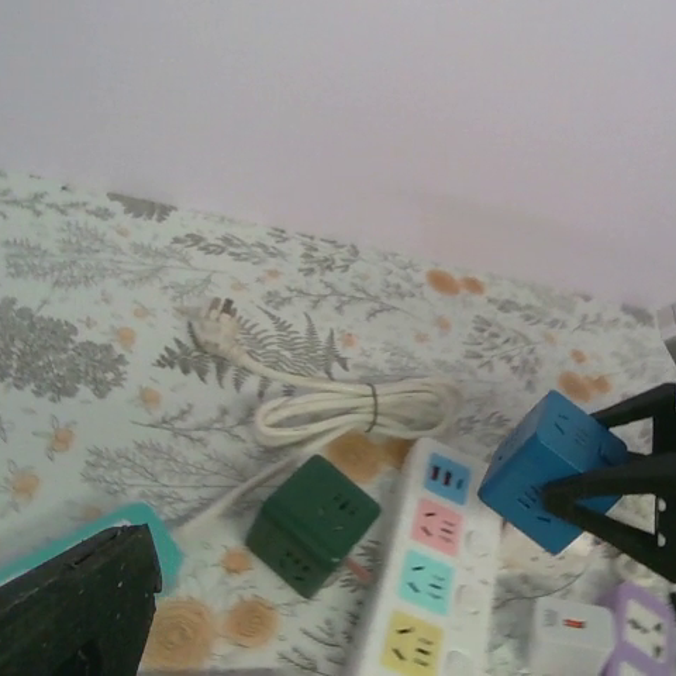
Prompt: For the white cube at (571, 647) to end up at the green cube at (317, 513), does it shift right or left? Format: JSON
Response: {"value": "left"}

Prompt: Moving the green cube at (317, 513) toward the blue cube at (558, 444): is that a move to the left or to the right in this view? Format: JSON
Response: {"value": "right"}

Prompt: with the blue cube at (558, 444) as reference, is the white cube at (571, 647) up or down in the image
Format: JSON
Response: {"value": "down"}

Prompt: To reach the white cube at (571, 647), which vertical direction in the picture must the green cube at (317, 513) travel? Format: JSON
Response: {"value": "down"}

